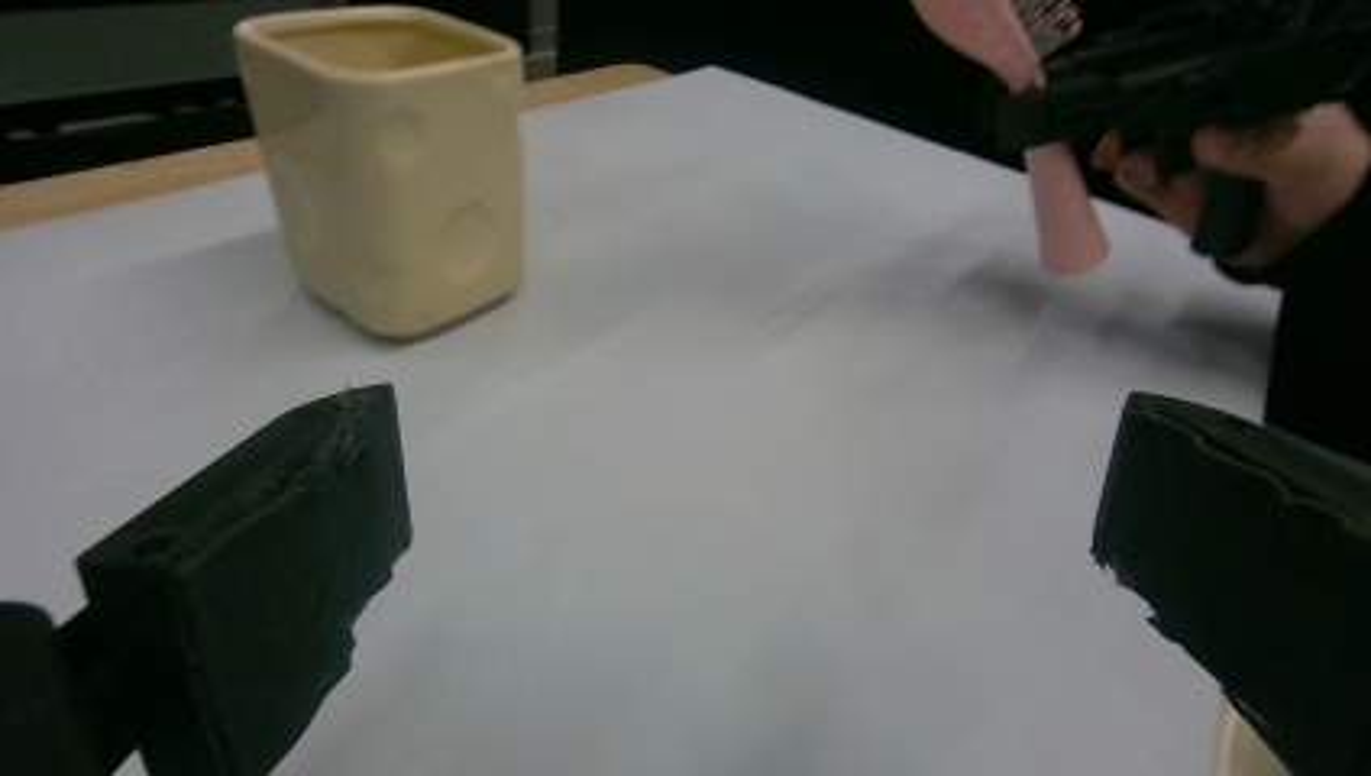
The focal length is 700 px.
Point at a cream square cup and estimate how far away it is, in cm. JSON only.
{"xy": [383, 85], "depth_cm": 22.7}
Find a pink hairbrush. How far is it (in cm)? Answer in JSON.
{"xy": [1000, 33], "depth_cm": 28.5}
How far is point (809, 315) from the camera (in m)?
0.359
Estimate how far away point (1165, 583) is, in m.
0.079
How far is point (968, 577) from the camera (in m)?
0.240
